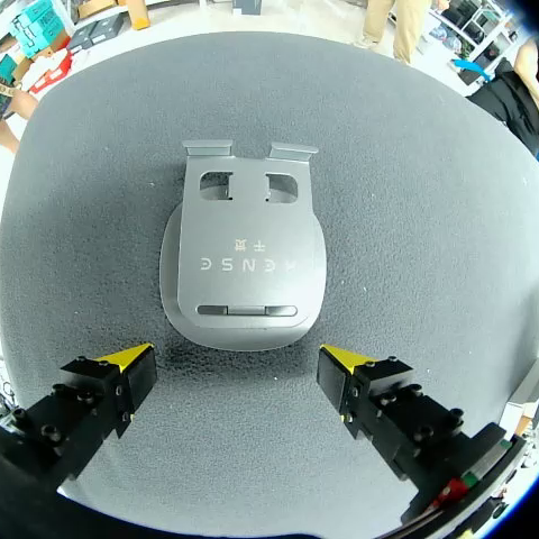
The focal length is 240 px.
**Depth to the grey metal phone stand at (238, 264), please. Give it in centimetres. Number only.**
10

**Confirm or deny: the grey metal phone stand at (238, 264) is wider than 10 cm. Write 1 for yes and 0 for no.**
0

